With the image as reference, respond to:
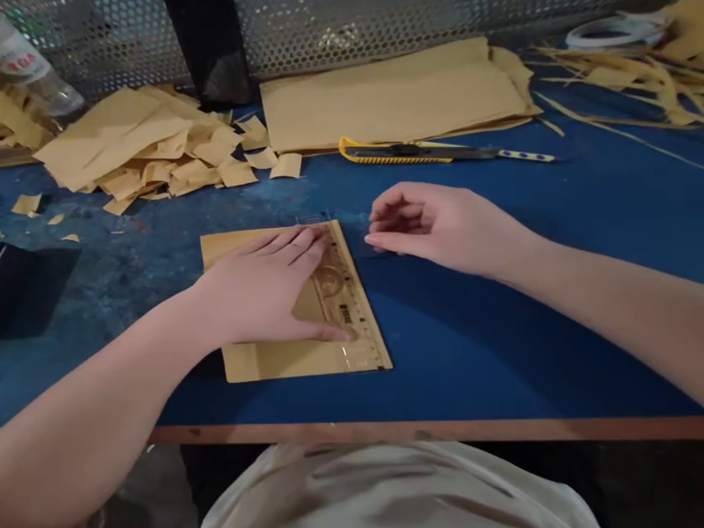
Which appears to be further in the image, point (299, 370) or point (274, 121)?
point (274, 121)

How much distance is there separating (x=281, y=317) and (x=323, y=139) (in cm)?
29.1

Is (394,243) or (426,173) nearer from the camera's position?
(394,243)

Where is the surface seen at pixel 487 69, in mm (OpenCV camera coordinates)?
(156, -313, 431)

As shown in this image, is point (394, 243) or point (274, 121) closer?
point (394, 243)

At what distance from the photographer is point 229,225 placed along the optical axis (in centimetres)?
31.4

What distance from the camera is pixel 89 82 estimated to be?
350mm

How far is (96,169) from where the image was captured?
297 mm

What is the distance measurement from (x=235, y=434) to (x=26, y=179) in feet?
1.722

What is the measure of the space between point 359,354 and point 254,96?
1.538 feet

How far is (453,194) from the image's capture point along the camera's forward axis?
0.862 ft

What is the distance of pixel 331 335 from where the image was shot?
10.28 inches

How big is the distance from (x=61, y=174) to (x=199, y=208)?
0.193 metres

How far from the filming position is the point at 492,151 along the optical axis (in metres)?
0.385

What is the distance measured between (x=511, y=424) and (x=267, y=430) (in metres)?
0.176

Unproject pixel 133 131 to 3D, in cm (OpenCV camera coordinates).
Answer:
(-27.7, -22.9, 32.3)

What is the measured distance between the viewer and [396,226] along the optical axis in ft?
0.984

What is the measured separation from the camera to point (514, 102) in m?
0.409

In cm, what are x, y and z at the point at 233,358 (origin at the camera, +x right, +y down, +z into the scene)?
(-10.1, 11.0, 24.9)

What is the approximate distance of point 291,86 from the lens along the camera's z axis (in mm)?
419

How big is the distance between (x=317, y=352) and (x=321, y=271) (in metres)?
0.097
